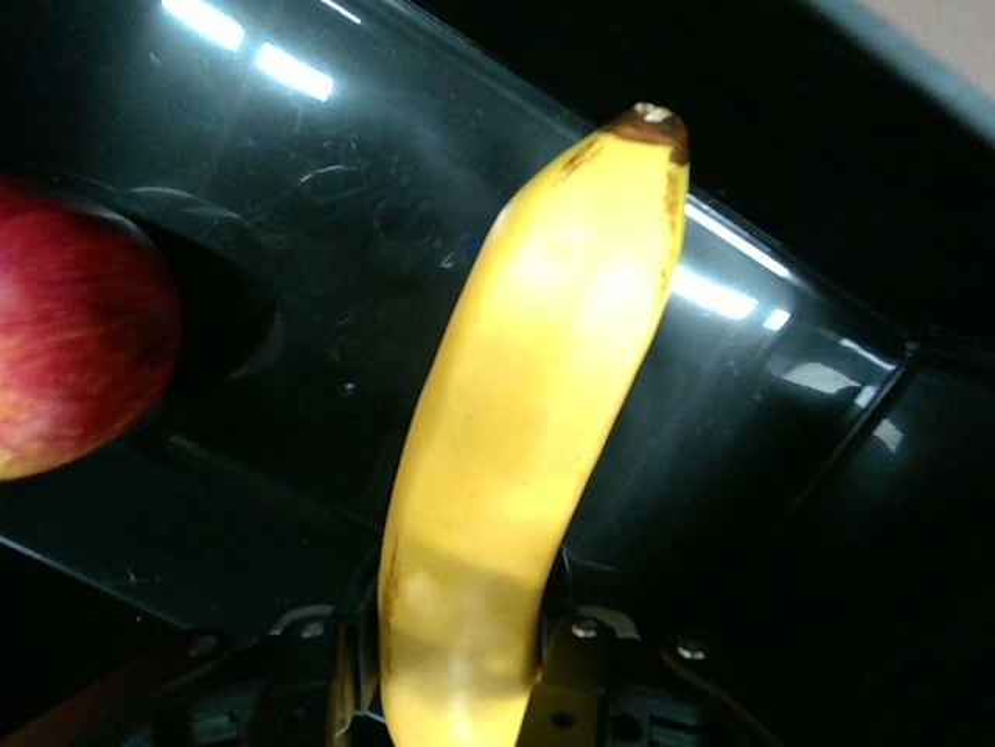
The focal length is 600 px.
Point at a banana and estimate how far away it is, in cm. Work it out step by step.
Pixel: (527, 436)
Edge pixels: (423, 391), (601, 451)
Size in the image = √((601 − 423)² + (451 − 391)²) = 188 px
True size ≈ 3.7 cm
Distance from the camera = focal length × true size / size in the image = 600 × 3.7 / 188 = 11.8 cm
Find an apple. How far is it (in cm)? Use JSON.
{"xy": [72, 358], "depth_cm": 12.9}
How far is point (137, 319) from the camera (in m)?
0.14
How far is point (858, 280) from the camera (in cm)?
17.7
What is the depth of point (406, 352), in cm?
19.1
